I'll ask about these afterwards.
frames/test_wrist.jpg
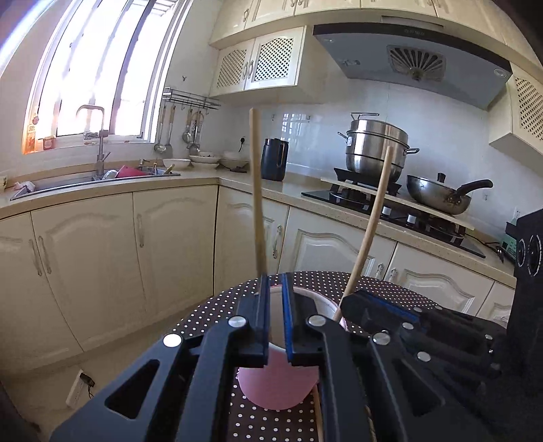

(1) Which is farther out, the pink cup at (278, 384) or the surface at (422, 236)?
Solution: surface at (422, 236)
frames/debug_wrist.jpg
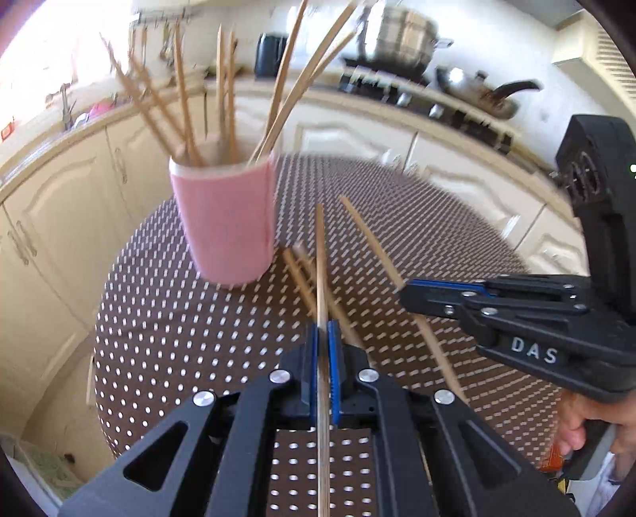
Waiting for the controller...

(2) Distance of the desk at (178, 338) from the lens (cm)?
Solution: 16.1
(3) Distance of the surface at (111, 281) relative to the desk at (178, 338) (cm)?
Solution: 11.0
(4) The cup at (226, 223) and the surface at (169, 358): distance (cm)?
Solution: 11.0
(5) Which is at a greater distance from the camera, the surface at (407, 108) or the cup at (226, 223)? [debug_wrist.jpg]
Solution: surface at (407, 108)
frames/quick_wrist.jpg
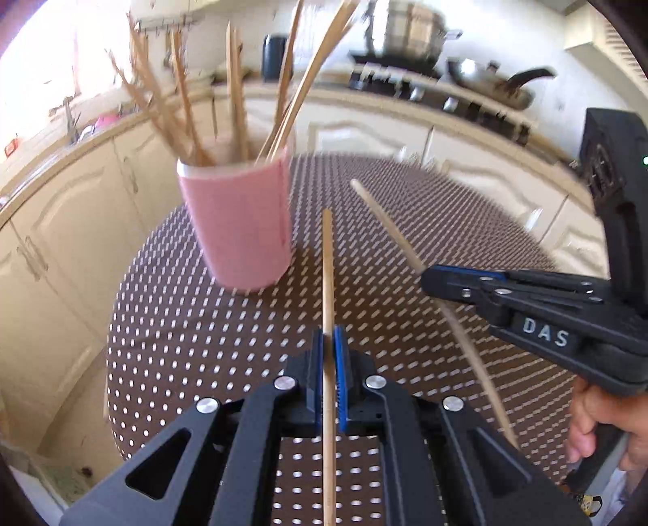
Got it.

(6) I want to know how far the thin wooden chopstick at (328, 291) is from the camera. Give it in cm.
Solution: 13.4
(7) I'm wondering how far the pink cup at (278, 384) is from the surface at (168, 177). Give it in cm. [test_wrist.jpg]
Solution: 84.1
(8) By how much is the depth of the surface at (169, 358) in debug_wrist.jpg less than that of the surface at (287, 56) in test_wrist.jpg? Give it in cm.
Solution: 73.1
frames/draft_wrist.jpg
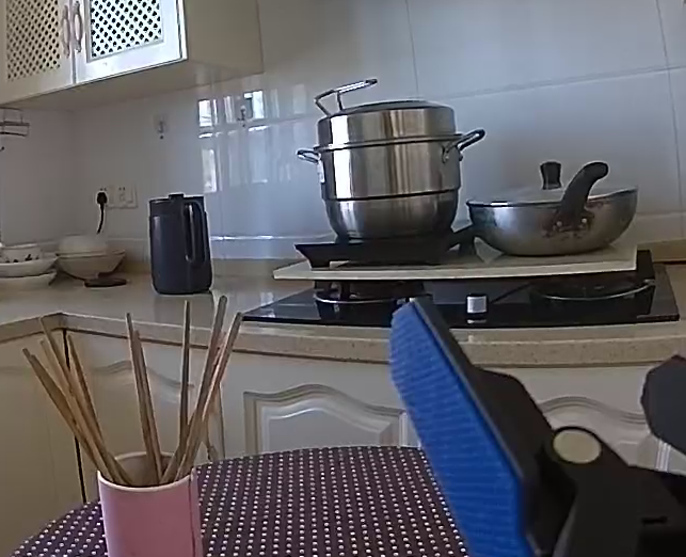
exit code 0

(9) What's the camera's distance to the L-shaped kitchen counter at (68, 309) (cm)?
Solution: 133.3
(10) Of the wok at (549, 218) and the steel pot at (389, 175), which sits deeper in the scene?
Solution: steel pot
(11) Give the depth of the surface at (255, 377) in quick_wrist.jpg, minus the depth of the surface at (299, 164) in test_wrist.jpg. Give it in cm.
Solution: -119.9
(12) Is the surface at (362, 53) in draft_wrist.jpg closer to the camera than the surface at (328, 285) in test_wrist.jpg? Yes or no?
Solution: No.
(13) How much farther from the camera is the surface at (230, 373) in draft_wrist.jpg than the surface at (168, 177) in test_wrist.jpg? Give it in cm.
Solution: 35.8
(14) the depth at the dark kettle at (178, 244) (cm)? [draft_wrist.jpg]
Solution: 145.5
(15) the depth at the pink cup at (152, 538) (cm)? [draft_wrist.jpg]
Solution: 48.2
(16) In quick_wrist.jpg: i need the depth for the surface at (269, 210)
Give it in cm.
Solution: 15.4
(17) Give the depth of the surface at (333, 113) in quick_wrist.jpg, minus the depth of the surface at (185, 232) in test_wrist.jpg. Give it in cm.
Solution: -27.6
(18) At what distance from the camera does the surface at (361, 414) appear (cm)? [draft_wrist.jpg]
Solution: 103.3
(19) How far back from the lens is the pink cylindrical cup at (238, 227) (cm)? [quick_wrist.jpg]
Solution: 15.1
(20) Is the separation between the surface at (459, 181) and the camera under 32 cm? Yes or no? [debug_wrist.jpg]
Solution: No.
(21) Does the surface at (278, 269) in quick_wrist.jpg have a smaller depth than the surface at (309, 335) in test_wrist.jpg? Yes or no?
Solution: No.
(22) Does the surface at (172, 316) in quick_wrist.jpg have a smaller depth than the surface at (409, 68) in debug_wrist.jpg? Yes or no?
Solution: Yes.
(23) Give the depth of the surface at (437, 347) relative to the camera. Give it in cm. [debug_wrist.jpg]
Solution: 18.3
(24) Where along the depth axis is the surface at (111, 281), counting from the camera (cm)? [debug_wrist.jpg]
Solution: 17.9
